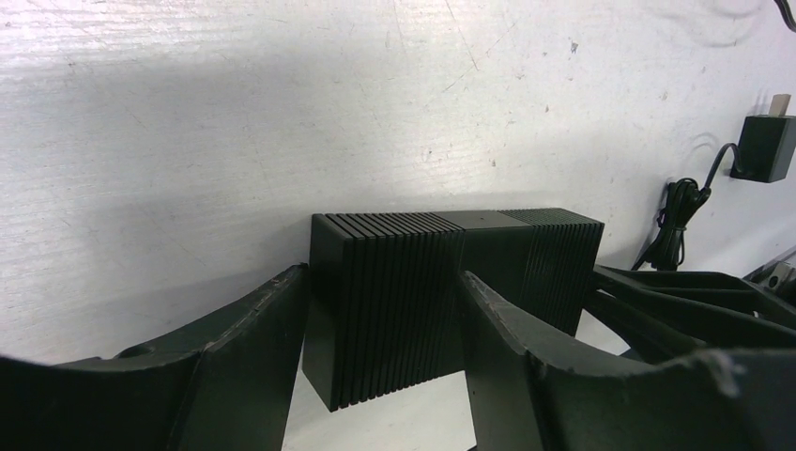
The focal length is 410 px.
how far left-right is the switch at 404,246 relative to the hand
Answer in inches.
Right 0.3 in.
how far left-right is the adapter at 765,148 relative to the hand
Answer in inches.
Right 11.3 in.
Robot, how far forward along the gripper's pointing direction is the adapter at 765,148 from your fingertips in inches?
6.5 in.
